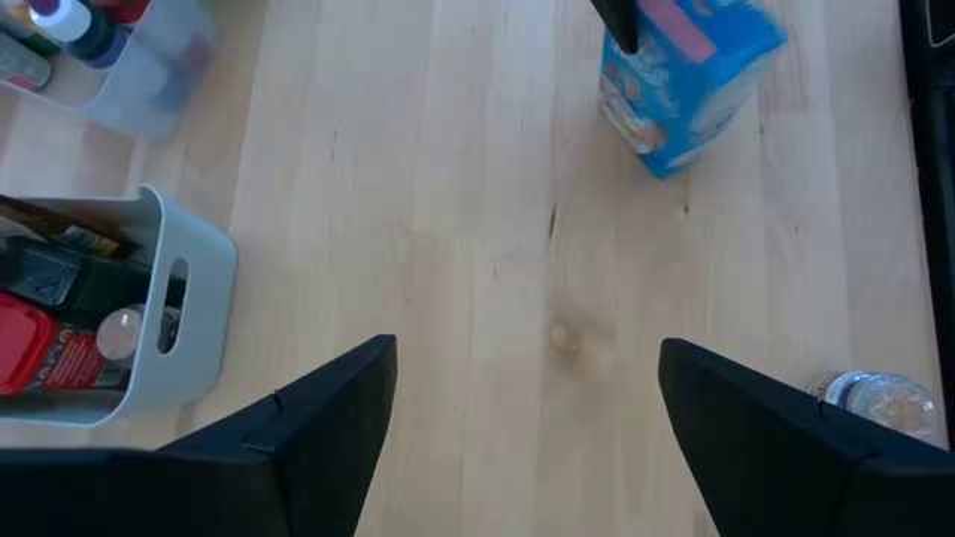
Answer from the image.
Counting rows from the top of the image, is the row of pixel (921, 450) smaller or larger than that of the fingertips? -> larger
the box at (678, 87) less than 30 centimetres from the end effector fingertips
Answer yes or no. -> yes
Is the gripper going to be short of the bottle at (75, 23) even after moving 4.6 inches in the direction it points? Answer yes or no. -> yes
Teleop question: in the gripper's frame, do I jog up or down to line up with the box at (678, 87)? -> up
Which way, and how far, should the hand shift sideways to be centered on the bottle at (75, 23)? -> 26.5 centimetres to the left
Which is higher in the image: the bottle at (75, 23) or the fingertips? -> the bottle at (75, 23)
